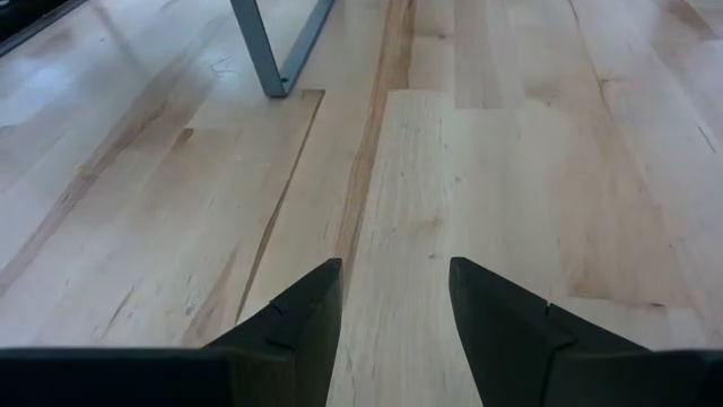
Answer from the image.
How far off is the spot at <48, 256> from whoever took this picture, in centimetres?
~18.4 cm

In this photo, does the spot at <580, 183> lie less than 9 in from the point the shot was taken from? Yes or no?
Yes

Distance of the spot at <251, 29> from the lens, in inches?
~8.5 in

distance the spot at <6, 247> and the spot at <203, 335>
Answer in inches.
~5.2 in

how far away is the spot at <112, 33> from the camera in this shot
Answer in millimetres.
~359 mm

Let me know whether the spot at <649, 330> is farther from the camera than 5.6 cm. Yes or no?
Yes

